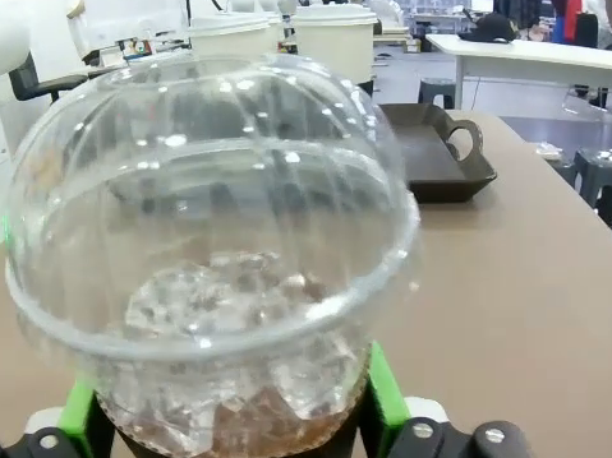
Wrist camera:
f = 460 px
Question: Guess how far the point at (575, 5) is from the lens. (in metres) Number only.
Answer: 4.540

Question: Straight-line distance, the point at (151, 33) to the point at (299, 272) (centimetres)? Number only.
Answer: 243.1

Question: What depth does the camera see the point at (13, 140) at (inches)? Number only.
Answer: 120.5

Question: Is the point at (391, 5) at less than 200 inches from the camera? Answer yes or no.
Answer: yes

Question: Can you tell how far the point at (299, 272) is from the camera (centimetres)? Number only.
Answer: 7.5

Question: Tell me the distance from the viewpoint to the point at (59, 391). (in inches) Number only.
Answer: 9.3

